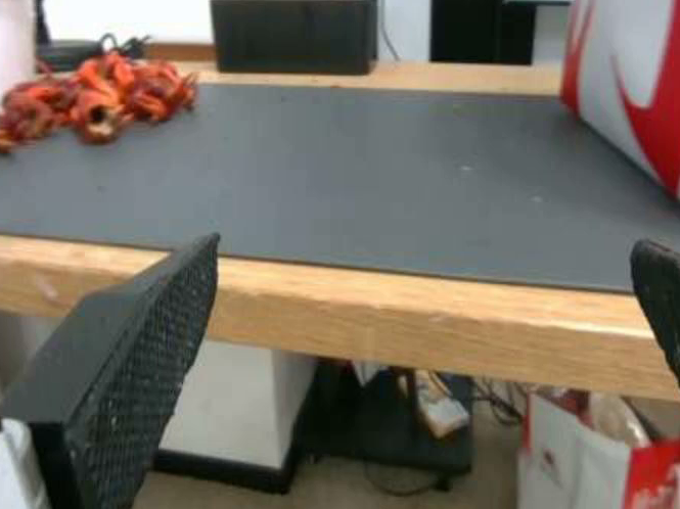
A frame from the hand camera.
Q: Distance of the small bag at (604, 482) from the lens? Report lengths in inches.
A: Depth: 34 inches.
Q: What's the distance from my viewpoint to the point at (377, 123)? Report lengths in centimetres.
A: It's 46 centimetres away.
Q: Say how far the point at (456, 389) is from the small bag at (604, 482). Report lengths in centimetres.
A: Around 47 centimetres.
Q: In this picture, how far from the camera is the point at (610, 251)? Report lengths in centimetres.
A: Around 23 centimetres.
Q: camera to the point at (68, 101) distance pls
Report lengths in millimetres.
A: Close to 469 millimetres.
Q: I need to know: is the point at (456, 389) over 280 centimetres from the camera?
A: no
